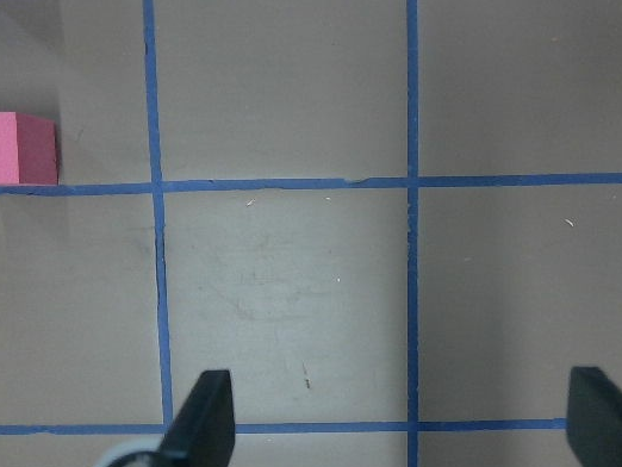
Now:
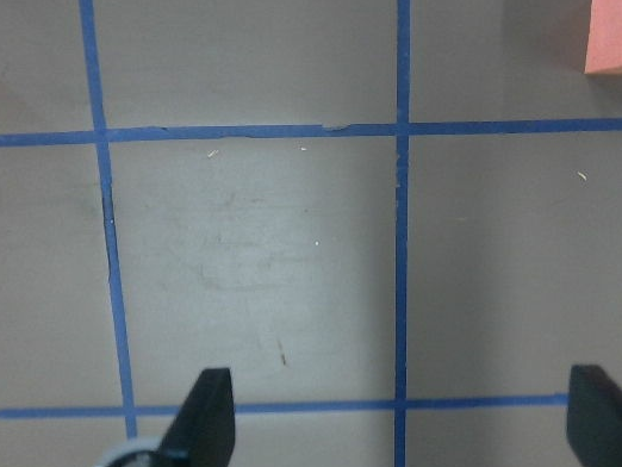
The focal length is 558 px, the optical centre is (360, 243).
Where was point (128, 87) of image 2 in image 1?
[182, 147]
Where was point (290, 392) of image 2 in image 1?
[312, 414]
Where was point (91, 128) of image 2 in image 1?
[149, 180]
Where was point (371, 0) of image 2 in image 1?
[386, 76]
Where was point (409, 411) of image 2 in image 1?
[421, 432]
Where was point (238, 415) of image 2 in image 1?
[265, 432]
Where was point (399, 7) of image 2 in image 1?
[410, 82]
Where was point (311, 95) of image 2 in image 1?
[335, 154]
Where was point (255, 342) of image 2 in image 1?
[283, 368]
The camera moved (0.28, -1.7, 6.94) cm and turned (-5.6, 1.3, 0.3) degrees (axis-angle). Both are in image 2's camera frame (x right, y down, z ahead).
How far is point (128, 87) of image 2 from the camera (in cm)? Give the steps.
In image 1: (182, 147)
Lens distortion: small
Corrected for the turn = (182, 147) rotated by (5.6, -1.3, -0.3) degrees = (163, 90)
Parallax in x = 163 - 128 = 35 px
Pixels from centre = 163 - 360 = -197 px
Depth = (focal length * move right - pixels from centre * move ahead) / parallax = (558 * 0.28 - (-197) * 6.94) / 35 = (156.24 - (-1367.18)) / 35 = 1523.42 / 35 = 43.5 cm
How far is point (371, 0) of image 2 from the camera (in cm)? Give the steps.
In image 1: (386, 76)
Lens distortion: small
Corrected for the turn = (386, 76) rotated by (5.6, -1.3, -0.3) degrees = (373, 15)
Parallax in y = 15 - 0 = 15 px
Pixels from centre = 15 - 243 = -228 px
Depth = (focal length * move down - pixels from centre * move ahead) / parallax = (558 * (-1.7) - (-228) * 6.94) / 15 = (-948.6 - (-1582.32)) / 15 = 633.72 / 15 = 42.2 cm
